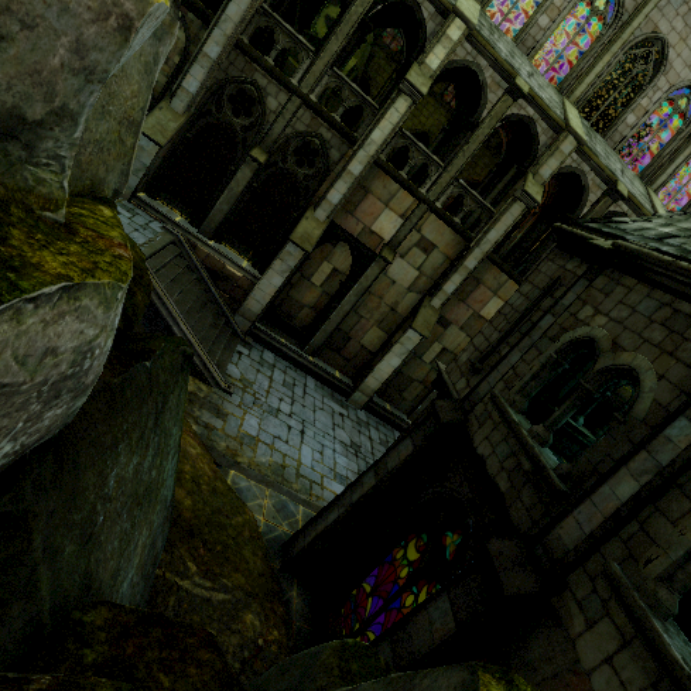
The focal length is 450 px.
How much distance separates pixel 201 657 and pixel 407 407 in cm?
1812

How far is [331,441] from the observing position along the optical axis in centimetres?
1660

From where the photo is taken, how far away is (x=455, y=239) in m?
18.2

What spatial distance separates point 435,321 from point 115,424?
52.5 ft

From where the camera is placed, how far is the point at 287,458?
46.6 feet

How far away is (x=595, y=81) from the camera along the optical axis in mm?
18592

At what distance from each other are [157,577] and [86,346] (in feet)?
22.7

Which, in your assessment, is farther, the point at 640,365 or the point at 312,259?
the point at 312,259

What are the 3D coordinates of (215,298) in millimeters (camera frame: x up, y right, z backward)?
(1821, -4878, -17443)

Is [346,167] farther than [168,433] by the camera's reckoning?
Yes

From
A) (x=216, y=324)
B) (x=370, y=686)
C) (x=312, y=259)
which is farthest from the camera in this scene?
(x=312, y=259)

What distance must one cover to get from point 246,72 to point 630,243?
45.5 feet

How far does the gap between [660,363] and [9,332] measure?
22.7ft

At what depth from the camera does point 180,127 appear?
15526mm

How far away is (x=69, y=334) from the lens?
2.30m

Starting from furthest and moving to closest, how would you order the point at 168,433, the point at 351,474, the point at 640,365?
the point at 351,474
the point at 640,365
the point at 168,433

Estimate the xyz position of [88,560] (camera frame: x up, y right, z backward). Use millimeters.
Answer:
(-1706, -2043, -3867)

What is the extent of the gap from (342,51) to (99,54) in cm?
1623

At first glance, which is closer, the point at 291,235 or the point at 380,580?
the point at 380,580

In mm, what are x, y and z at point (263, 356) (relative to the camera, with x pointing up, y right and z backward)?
(-398, -3214, -18373)

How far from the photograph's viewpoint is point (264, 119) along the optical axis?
1612 centimetres

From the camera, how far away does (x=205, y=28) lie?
49.1 feet

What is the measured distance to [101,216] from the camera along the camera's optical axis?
9.96ft
